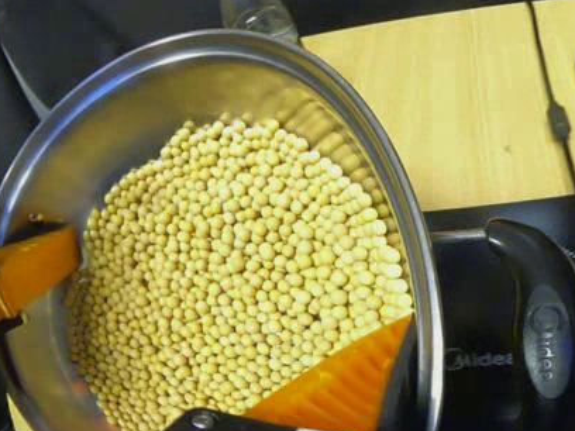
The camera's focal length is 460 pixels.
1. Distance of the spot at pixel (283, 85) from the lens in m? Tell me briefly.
Around 0.189 meters.
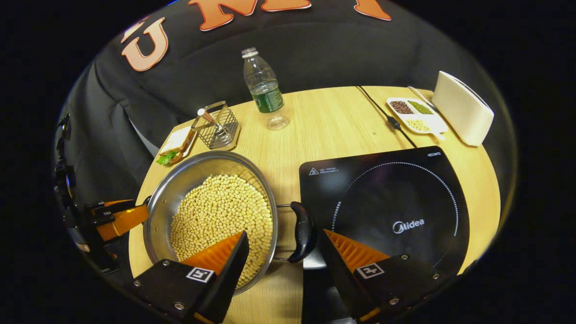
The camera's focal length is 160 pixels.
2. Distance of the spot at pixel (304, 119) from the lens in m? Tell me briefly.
Around 0.378 meters.
